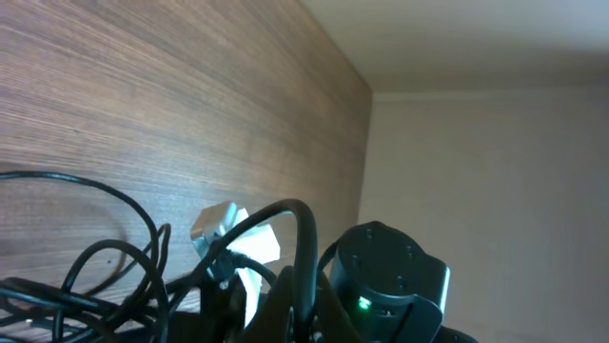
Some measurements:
Q1. nearer the camera? the plain beige wall at (495, 171) or the point at (431, 40)
A1. point at (431, 40)

Q2. what depth is the point at (148, 19) at
Give it in cm.
A2. 34.7

Q3. Not the pixel distance, the real one: how far is the plain beige wall at (495, 171) from the point at (46, 117), in cm?
A3. 92.7

Q4. Can you estimate how far the point at (431, 40) is from the point at (123, 42), in cm?
A4. 61.5

Q5. Does the point at (123, 42) appear closer to the camera than the point at (396, 239) in this picture?
A5. no

Q6. nearer the camera? the point at (172, 162) or the point at (393, 172)
A6. point at (172, 162)

Q7. depth from camera for the point at (46, 117)
Give it in cm.
A7. 27.4

